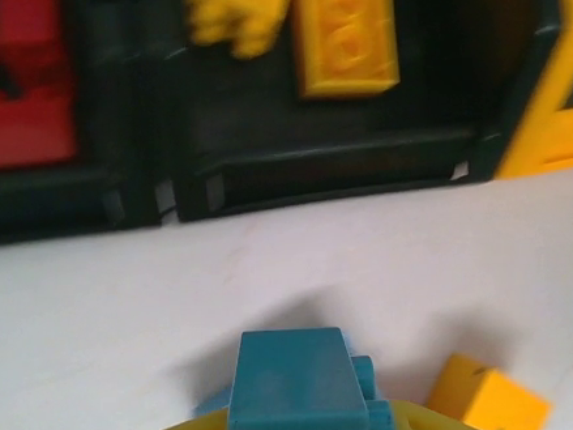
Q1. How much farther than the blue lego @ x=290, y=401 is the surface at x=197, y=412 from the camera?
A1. 5.1 inches

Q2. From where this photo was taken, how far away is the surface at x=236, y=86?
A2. 8.1 inches

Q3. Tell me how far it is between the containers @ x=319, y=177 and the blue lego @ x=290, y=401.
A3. 4.5 inches

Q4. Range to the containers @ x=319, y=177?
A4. 6.9 inches

